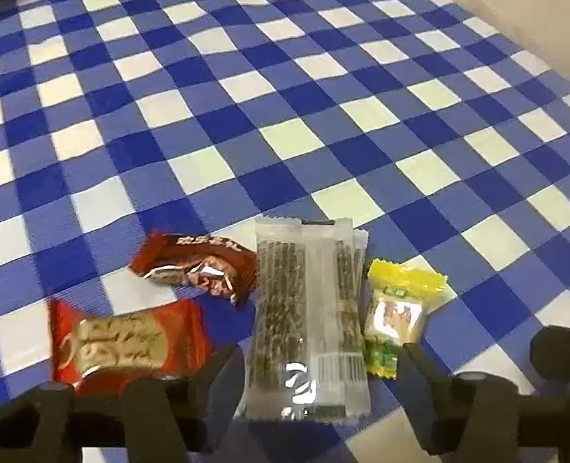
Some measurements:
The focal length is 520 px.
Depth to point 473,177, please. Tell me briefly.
Maybe 0.280 m.
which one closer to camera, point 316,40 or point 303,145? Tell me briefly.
Should be point 303,145.
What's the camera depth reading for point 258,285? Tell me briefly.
Depth: 0.208 m.
